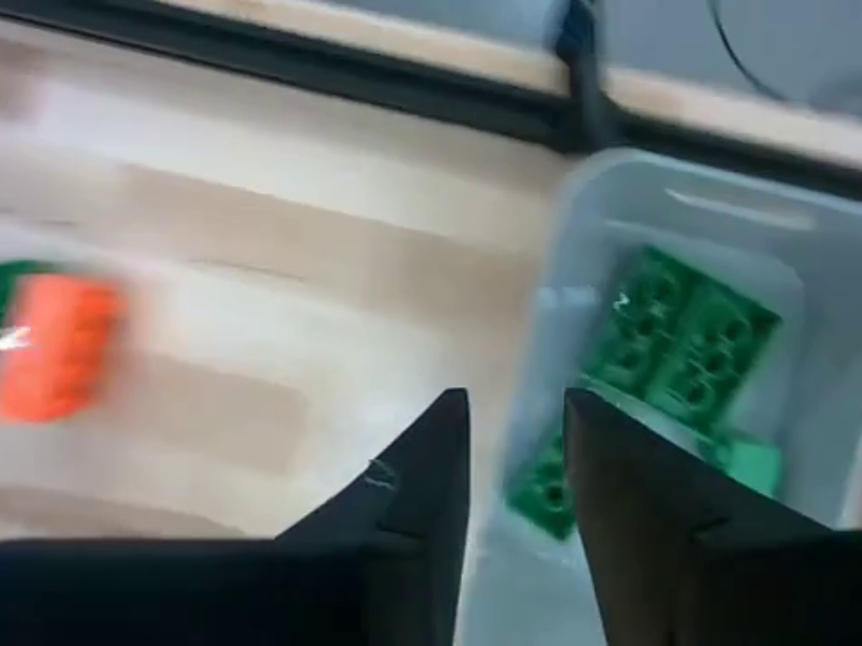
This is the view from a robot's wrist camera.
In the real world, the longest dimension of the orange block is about 6.5 cm.
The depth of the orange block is 25.1 cm.
